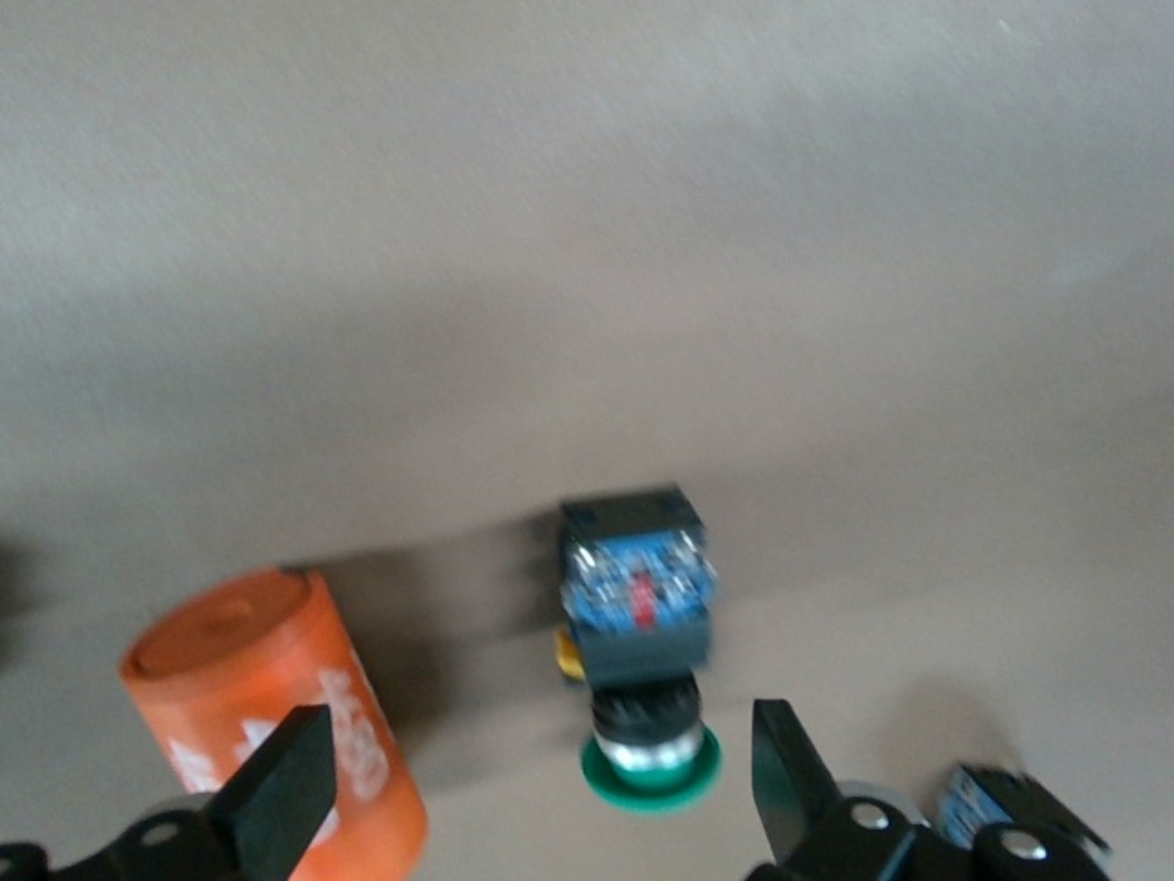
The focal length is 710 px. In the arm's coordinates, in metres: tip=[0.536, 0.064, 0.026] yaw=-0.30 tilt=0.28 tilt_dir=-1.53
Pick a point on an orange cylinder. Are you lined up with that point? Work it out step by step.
Orange cylinder: at (259, 646)
Where the gripper would land: (543, 625)
Error right in the image ≈ -0.063 m
Error up in the image ≈ 0.021 m, after correcting for the viewing angle (in raw pixels, the point is below the landing spot)
Image right, in the arm's axes = (cos(yaw), sin(yaw)) = (cos(-0.30), sin(-0.30)) = (0.955, -0.296)
Image up, in the arm's axes = (-sin(yaw), cos(yaw)) = (0.296, 0.955)
Move = error right × image right + error up × image up = -0.063 × (0.955, -0.296) + 0.021 × (0.296, 0.955) = (-0.054, 0.039) m
New position = tip + move = (0.536, 0.064) + (-0.054, 0.039) = (0.482, 0.103) m
Distance to move = √((-0.054)² + 0.039²) = 0.067 m
Lined up (within 0.02 m)? 0.067 ≥ 0.02, so no
